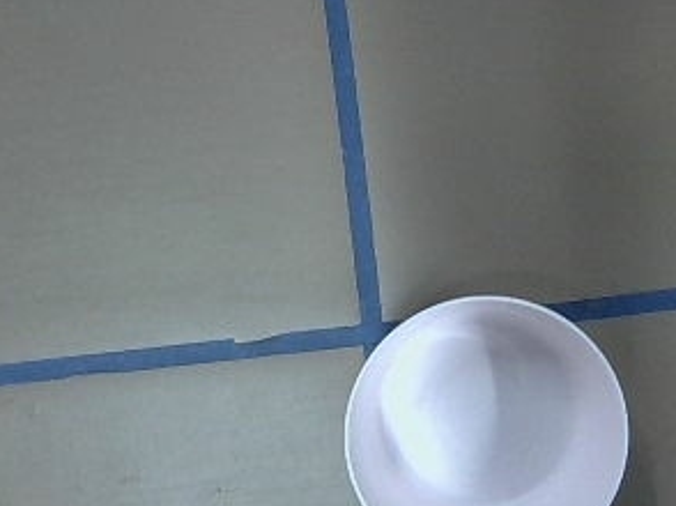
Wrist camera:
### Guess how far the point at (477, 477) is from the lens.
0.483 m.

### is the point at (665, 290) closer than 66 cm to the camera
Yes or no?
Yes.

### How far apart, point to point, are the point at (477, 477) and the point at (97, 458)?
0.173 m.

